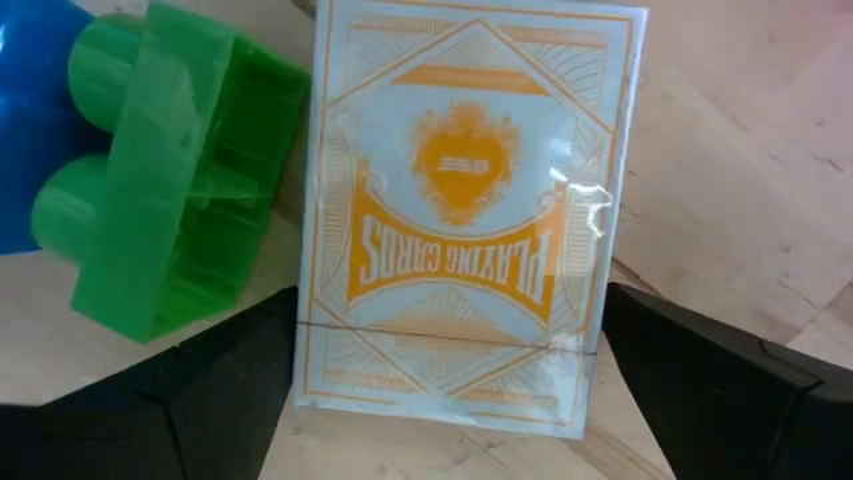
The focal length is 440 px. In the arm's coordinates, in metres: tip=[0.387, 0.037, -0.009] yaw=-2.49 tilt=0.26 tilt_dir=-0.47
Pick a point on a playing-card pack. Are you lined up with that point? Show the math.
Playing-card pack: pixel (460, 220)
Going straight down, the gripper lands at: (467, 311)
Offset right in the image ≈ -0.002 m
Offset up in the image ≈ 0.024 m
Image right, in the arm's axes = (cos(yaw), sin(yaw)) = (cos(-2.49), sin(-2.49)) = (-0.795, -0.606)
Image up, in the arm's axes = (-sin(yaw), cos(yaw)) = (0.606, -0.795)
Move = offset right × image right + offset up × image up = -0.002 × (-0.795, -0.606) + 0.024 × (0.606, -0.795) = (0.016, -0.018) m
Target = tip + move = (0.387, 0.037) + (0.016, -0.018) = (0.403, 0.019) m
Length of the move = √(0.016² + (-0.018)²) = 0.024 m
Lined up (within 0.02 m)? 0.024 ≥ 0.02, so no
